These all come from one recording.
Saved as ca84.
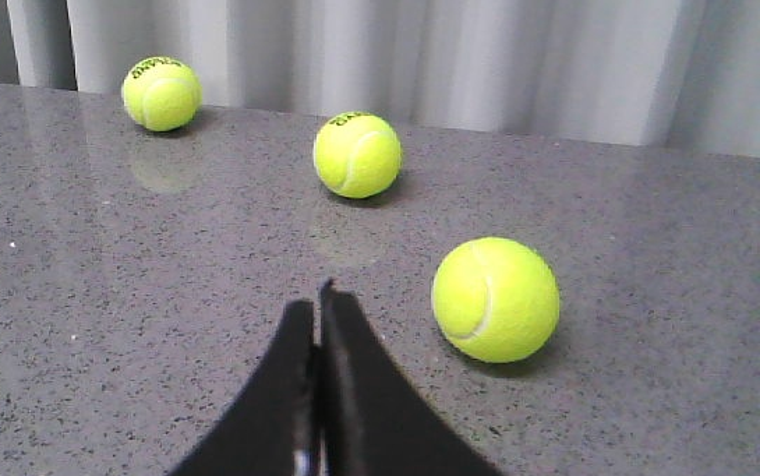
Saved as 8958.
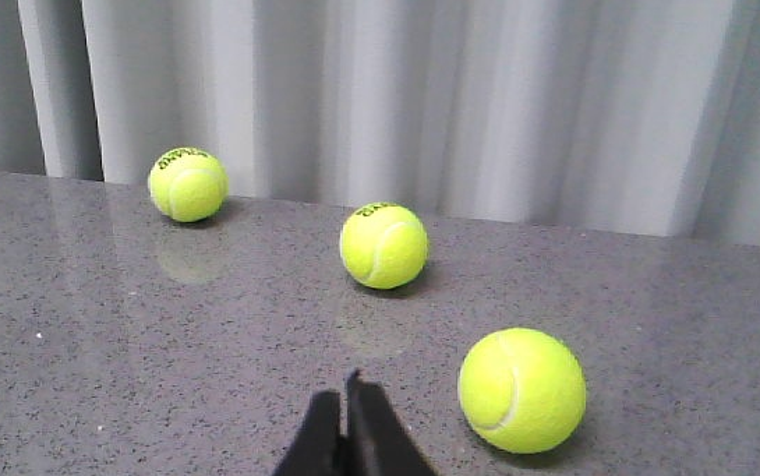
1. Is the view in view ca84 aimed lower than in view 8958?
yes
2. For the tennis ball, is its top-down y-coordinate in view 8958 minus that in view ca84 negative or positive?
positive
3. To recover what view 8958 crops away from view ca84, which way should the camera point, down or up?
down
